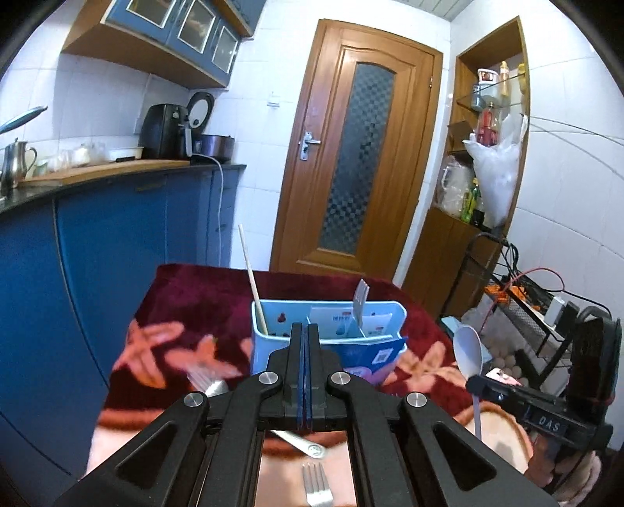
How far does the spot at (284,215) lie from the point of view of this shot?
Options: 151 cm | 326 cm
151 cm
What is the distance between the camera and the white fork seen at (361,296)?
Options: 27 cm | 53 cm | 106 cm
27 cm
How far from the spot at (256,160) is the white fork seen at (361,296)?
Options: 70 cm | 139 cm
139 cm
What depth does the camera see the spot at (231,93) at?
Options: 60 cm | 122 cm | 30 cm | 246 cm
122 cm
